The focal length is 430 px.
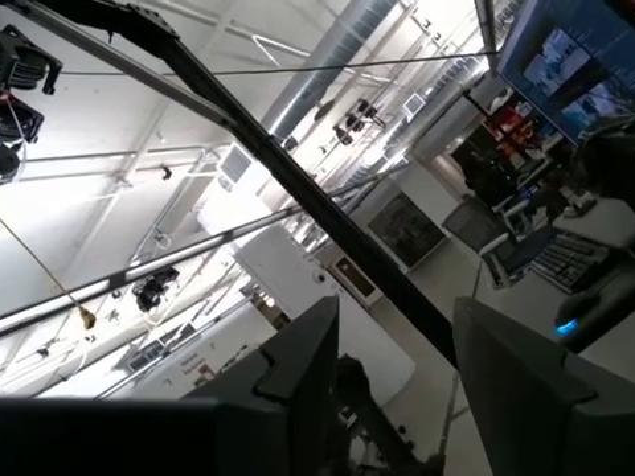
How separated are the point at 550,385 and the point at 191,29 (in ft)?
10.170

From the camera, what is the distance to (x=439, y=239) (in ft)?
16.262

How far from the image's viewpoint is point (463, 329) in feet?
0.305

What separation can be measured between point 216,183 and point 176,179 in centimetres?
40.1

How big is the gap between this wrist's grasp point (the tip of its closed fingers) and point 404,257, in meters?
5.032

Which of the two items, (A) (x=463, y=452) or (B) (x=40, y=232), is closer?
(A) (x=463, y=452)

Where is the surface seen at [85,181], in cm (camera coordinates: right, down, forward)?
(-157.0, -38.3, 305.7)

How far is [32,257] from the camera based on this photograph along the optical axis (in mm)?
3160

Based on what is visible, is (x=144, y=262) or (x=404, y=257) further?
(x=404, y=257)

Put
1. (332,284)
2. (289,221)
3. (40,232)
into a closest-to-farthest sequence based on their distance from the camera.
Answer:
(40,232) < (332,284) < (289,221)

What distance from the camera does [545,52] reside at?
3.239 feet

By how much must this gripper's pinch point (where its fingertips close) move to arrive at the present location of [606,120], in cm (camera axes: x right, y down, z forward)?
(36.0, -17.4, 42.3)

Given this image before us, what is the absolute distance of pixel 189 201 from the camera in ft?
13.513

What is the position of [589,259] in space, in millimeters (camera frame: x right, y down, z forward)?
(703, 56, 1045)

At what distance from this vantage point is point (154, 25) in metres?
0.681

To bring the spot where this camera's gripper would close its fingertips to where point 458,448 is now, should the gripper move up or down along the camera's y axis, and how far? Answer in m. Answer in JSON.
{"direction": "down", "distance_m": 1.382}

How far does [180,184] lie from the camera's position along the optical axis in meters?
4.072

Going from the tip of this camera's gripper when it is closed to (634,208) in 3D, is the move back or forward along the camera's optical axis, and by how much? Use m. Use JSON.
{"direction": "forward", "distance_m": 0.469}

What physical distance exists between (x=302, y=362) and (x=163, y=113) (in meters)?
3.413

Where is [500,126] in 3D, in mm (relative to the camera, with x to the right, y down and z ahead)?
(1992, -1215, 4495)

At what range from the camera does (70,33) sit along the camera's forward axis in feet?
1.873

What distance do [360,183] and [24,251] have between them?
3.372 meters

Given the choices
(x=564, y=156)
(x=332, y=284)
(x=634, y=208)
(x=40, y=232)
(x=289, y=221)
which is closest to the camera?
(x=634, y=208)

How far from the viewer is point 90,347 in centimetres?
474.1

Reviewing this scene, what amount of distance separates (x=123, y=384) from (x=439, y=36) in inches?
209.66

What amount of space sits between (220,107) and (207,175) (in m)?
3.540

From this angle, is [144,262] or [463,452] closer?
[463,452]
